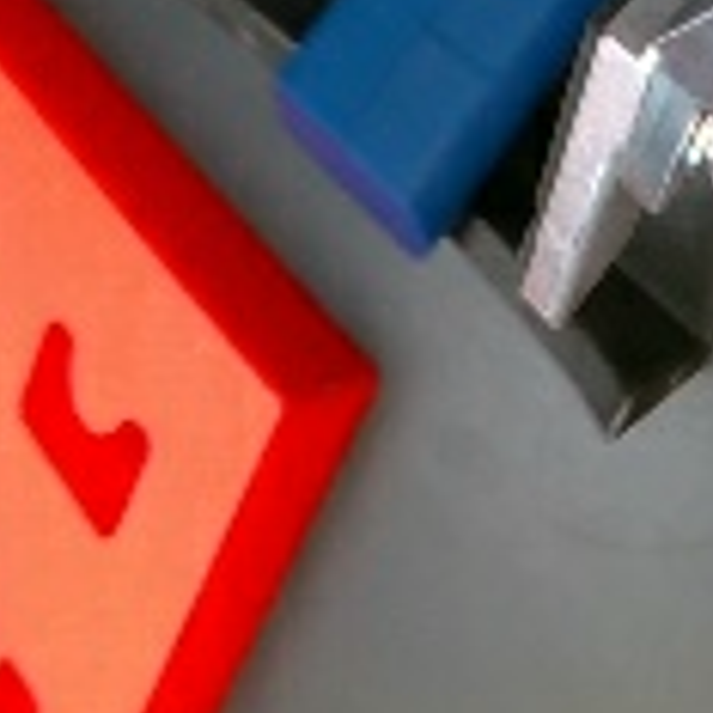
[request] distance camera point (143,673)
Report lengths in centimeters. Answer in a sentence.
[reply] The photo places point (143,673) at a depth of 24.4 cm.
[request] How far back from the lens is point (502,411)? Report lengths in centimeters. Answer in a sentence.
[reply] The camera is separated from point (502,411) by 24.6 cm.
[request] distance between point (155,685) and point (612,9)? Report lengths in centimeters. Answer in a sentence.
[reply] Measured in 3D, the distance from point (155,685) to point (612,9) is 18.3 cm.
[request] Find the distance between point (502,411) and point (185,709). Report lengths in centimeters. Answer in a sentence.
[reply] The estimated distance from point (185,709) to point (502,411) is 10.9 cm.
